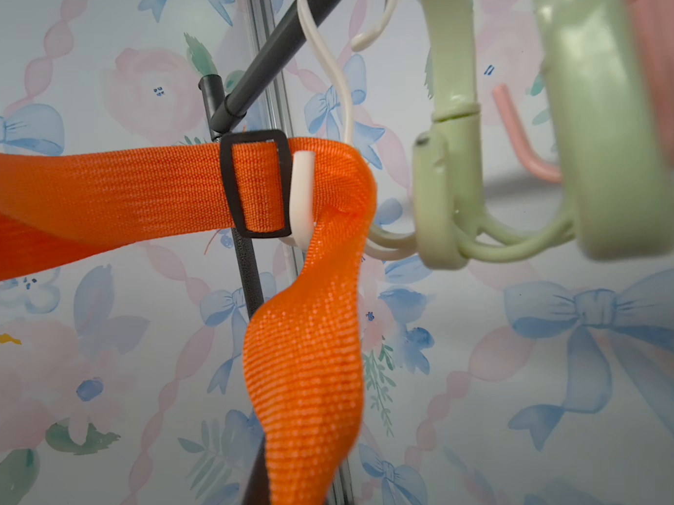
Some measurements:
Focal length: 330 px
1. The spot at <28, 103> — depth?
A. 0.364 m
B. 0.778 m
A
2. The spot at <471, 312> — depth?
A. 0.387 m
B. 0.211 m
A
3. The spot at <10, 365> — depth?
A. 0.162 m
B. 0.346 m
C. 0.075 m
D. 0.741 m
B
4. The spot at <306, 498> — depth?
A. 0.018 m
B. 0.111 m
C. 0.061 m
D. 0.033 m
C
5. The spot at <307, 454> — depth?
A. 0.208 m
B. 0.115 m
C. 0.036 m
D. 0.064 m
D
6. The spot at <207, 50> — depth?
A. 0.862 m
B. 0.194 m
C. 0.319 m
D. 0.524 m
D
